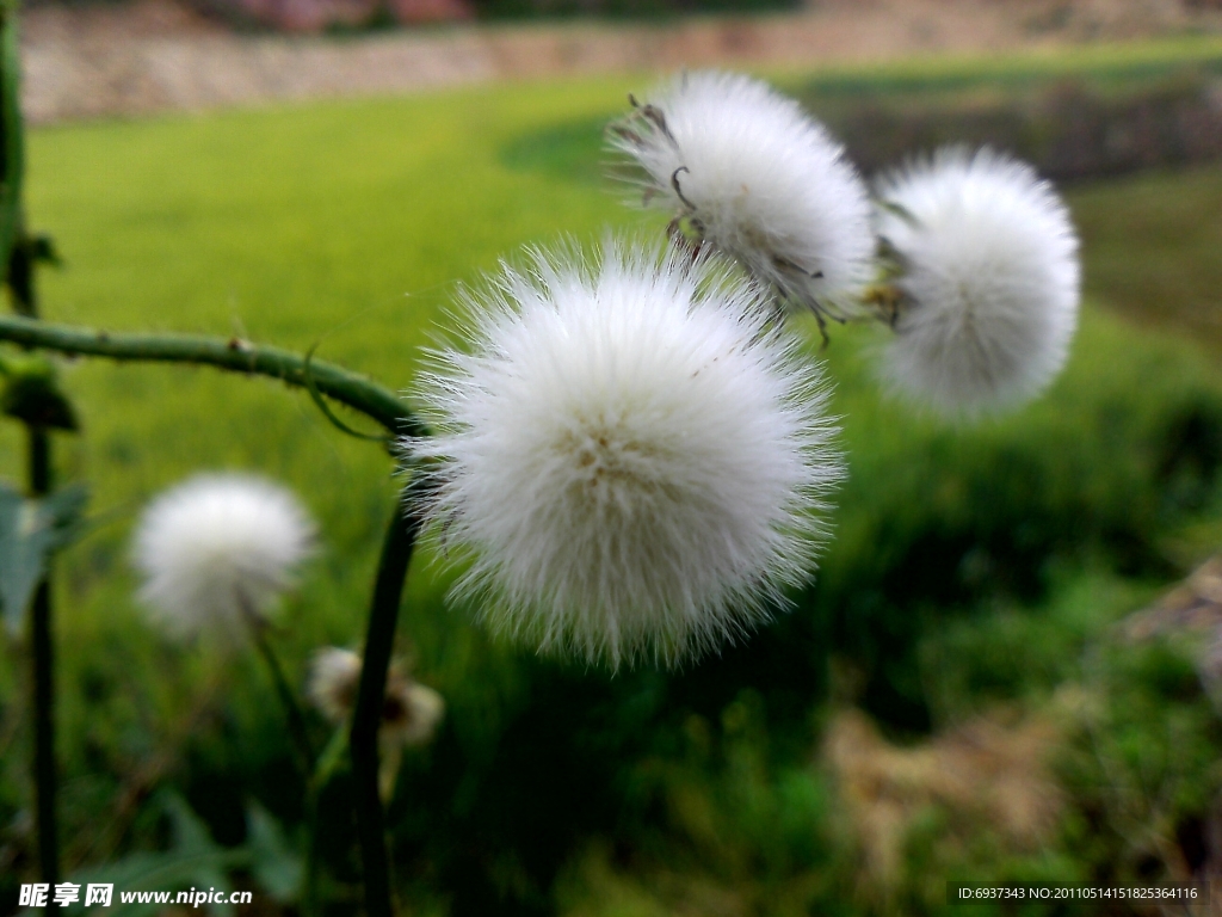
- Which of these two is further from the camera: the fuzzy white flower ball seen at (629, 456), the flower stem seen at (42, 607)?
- the flower stem
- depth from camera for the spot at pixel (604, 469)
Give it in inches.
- about 2.2 inches
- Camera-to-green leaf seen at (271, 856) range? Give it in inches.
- about 4.2 inches
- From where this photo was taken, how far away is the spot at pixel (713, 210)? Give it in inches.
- about 2.6 inches
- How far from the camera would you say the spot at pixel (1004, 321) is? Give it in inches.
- about 3.1 inches
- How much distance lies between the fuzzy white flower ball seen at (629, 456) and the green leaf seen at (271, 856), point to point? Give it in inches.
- about 3.0 inches
